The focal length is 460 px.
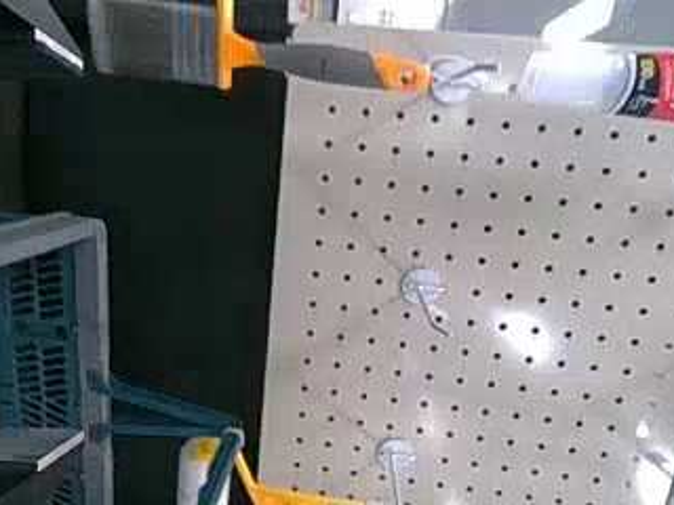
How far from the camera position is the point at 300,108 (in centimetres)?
39.0

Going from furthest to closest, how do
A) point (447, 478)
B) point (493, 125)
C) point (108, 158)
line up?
1. point (447, 478)
2. point (108, 158)
3. point (493, 125)

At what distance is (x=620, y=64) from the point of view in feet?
0.911

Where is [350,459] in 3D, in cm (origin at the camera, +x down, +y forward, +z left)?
(20.9, 45.8, -1.3)

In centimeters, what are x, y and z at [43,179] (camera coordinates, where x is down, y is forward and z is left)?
(-7.1, 42.6, 28.6)

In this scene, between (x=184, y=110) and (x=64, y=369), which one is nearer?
(x=64, y=369)

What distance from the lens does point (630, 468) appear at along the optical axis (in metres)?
0.446

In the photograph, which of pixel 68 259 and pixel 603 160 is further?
pixel 603 160

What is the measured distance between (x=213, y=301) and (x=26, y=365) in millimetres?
164

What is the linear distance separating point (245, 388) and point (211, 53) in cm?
31.5

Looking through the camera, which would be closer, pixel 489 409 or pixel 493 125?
pixel 493 125

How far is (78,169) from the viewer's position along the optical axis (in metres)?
0.421

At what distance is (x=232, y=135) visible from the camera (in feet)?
1.340

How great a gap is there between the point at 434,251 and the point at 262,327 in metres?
0.180

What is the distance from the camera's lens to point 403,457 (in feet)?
1.478

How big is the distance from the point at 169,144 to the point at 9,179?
164 mm

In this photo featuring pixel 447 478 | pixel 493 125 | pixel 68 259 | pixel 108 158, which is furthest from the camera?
pixel 447 478

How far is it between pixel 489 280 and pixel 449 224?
0.063 meters

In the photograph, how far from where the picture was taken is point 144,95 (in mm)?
403

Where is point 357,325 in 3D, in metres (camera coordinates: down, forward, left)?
(0.068, 0.428, -0.018)

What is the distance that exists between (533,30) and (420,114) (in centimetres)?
11.0

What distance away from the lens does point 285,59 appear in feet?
1.002

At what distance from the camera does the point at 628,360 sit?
1.386ft
